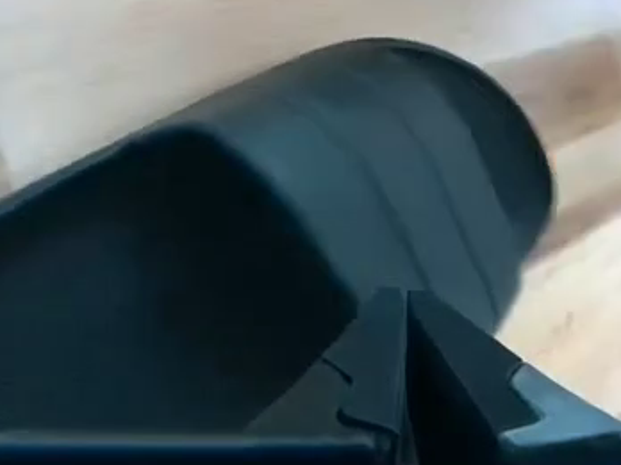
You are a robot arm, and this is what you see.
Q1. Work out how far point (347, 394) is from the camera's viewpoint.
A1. 6.6cm

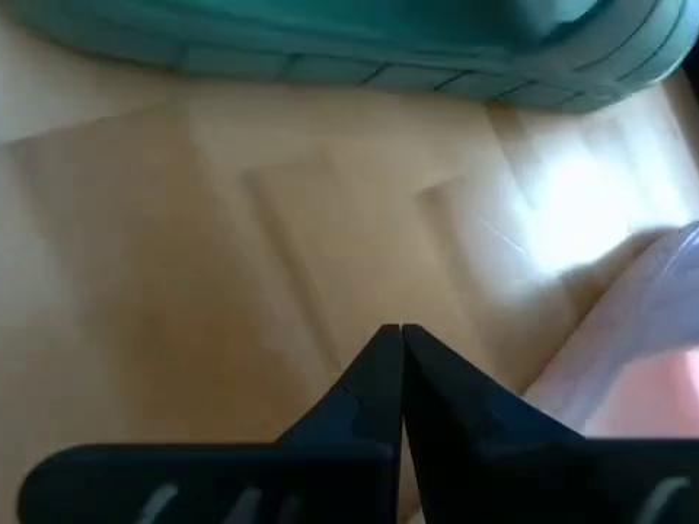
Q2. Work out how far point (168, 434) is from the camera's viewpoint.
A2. 10.6cm

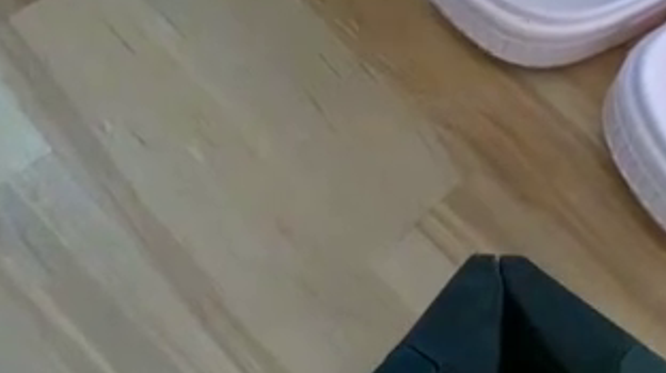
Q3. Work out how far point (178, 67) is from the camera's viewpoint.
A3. 22.9cm

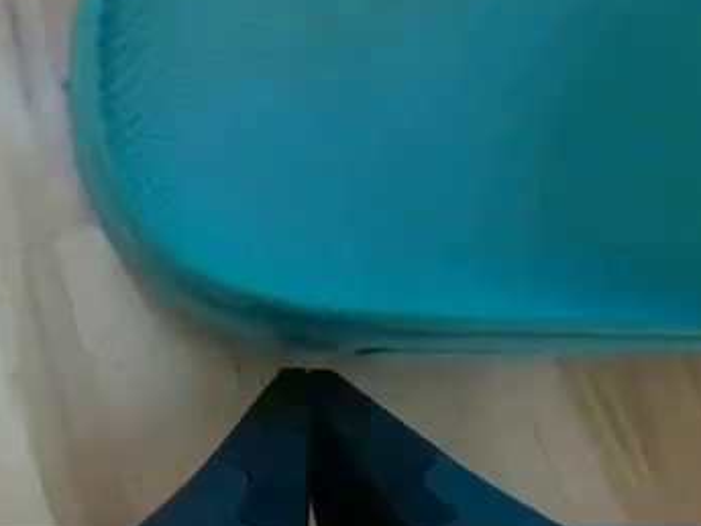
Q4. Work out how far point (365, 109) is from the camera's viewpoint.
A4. 12.5cm

